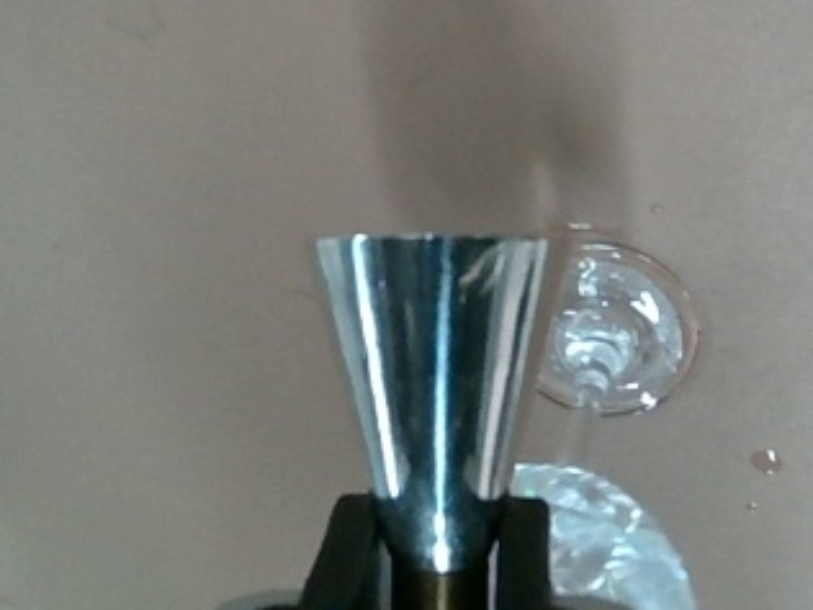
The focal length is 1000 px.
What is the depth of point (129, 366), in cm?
40.7
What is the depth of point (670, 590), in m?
0.25
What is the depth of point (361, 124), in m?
0.34
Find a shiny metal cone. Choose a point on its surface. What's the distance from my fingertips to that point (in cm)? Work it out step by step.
Where the fingertips would meet: at (439, 596), depth ~ 16.4 cm
Shiny metal cone: at (433, 310), depth ~ 13.8 cm
Forward = object depth - fingertip depth = 13.8 - 16.4 = -2.6 cm
Right of the fingertips ~ 0.1 cm
Down from the fingertips ~ -5.0 cm
Straight-line distance = sqrt(forward**2 + right**2 + down**2) = sqrt((-2.6)**2 + 0.1**2 + (-5.0)**2) = 5.6 cm
